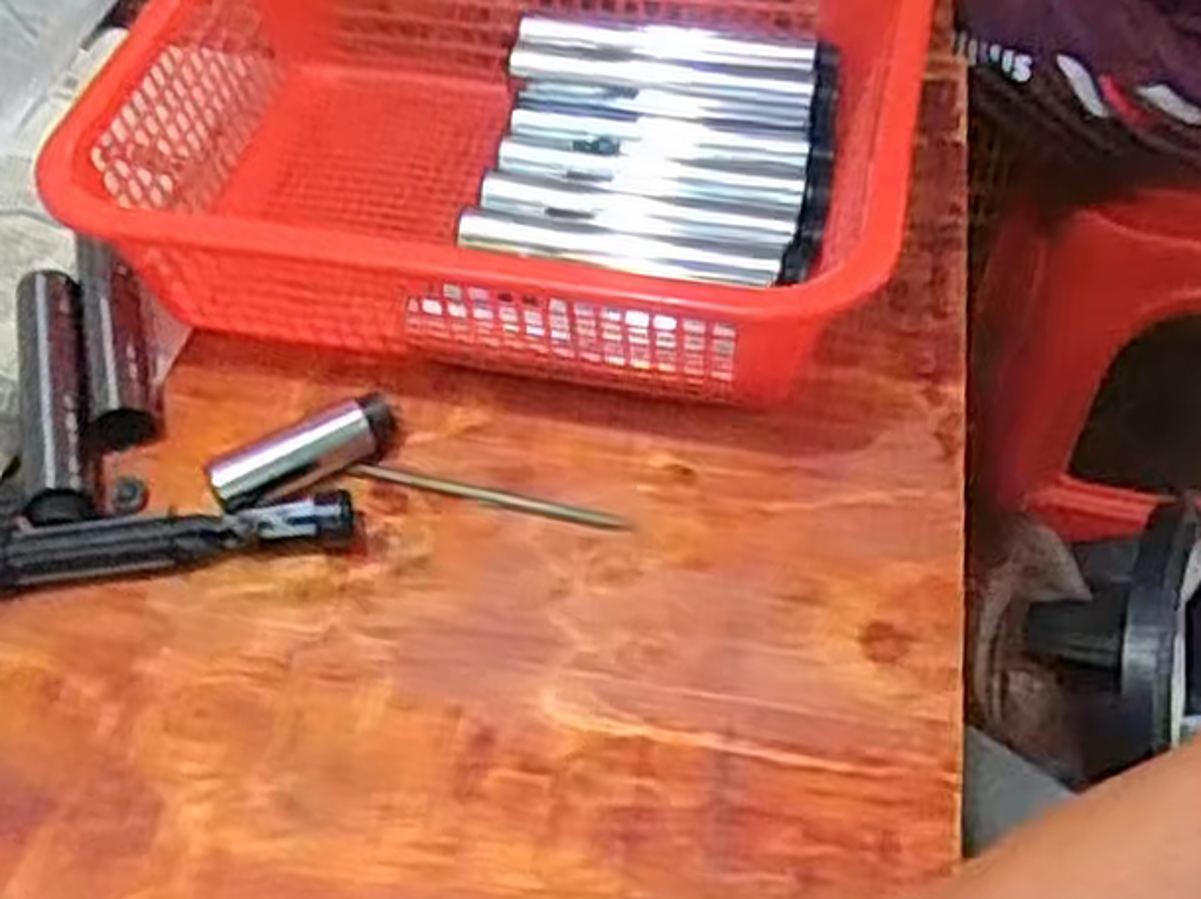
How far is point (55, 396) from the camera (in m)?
0.578
